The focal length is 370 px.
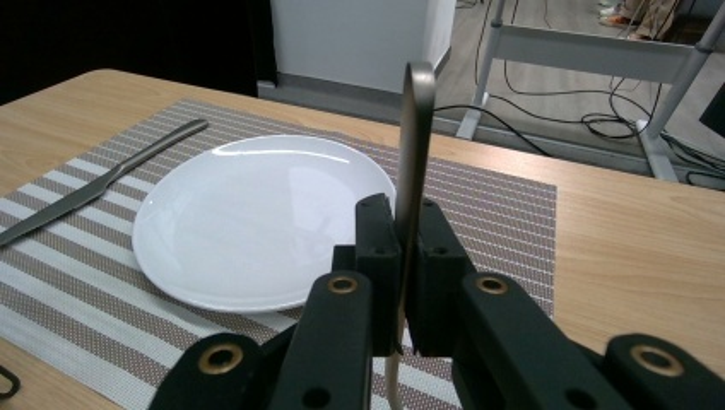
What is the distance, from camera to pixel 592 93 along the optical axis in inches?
79.43

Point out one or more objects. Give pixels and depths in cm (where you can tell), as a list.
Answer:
- striped placemat (503, 195): 33.2 cm
- white plate (259, 224): 29.5 cm
- metal fork (414, 128)
- knife (105, 181): 33.2 cm

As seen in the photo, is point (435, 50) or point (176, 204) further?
point (435, 50)

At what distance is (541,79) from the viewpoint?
2135mm

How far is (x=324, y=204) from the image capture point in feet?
1.034

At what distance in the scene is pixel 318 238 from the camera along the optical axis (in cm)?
28.6

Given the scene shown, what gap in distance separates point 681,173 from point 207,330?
1.976m

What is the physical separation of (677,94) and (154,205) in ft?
6.445

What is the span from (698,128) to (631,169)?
715 mm

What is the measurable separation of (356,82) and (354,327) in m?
1.875

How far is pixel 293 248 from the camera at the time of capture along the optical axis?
0.278 meters

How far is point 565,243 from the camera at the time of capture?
0.289 m

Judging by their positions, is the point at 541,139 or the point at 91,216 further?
the point at 541,139

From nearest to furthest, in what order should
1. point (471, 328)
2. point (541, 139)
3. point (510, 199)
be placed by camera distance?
point (471, 328) → point (510, 199) → point (541, 139)

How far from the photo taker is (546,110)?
1.851 metres

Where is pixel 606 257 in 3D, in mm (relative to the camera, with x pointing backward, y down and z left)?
(-280, 40, -185)

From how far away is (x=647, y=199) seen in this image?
1.097 feet

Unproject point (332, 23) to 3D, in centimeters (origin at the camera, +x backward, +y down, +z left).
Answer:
(-168.8, -82.8, 13.3)
